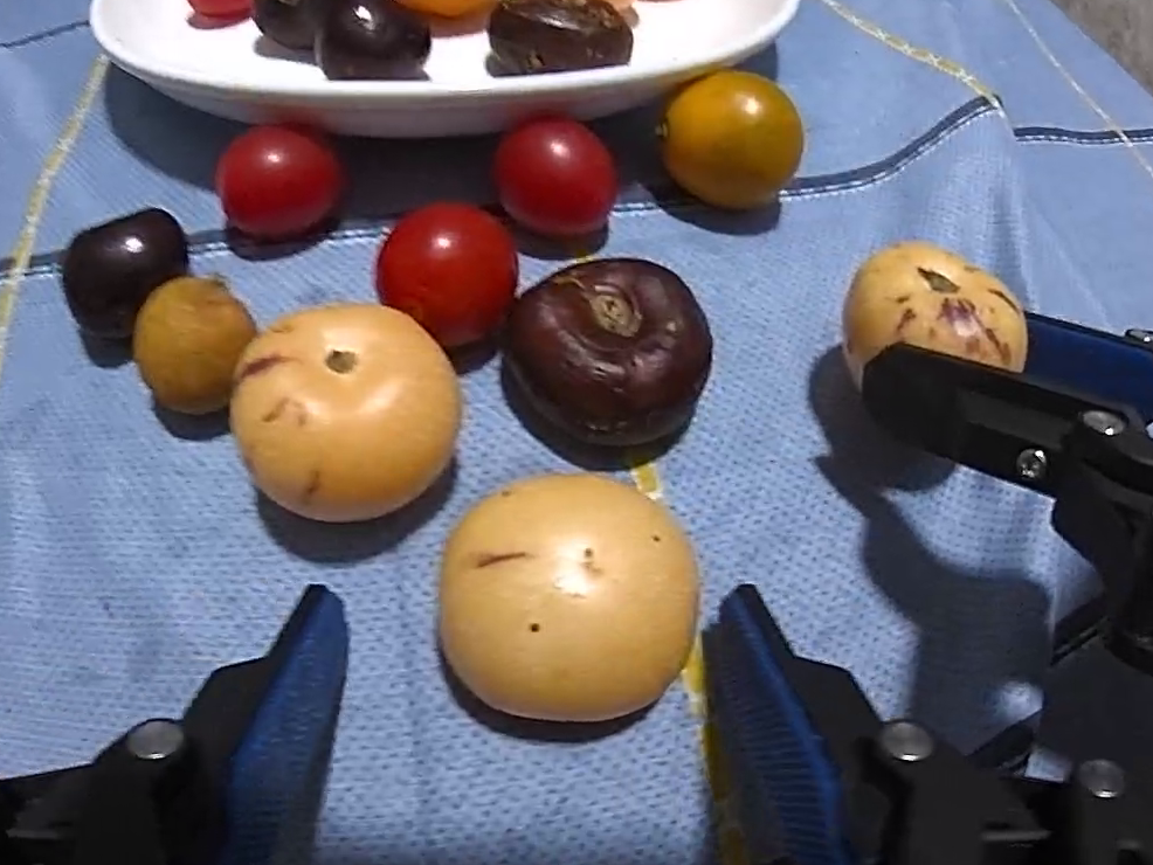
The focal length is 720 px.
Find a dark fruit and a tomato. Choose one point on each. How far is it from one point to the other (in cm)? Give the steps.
Dark fruit: at (607, 344), depth: about 13.6 cm
Tomato: at (444, 264), depth: about 13.7 cm
Offset across the image: about 3.5 cm
Depth offset = 13.7 - 13.6 = 0.1 cm
Straight-line distance = sqrt(offset across the image^2 + depth offset^2) = sqrt(3.5^2 + 0.1^2) = 3.5 cm
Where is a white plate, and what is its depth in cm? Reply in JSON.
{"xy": [744, 1], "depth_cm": 22.2}
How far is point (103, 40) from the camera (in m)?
0.165
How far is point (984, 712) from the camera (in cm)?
10.8
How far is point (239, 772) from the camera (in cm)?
7.1
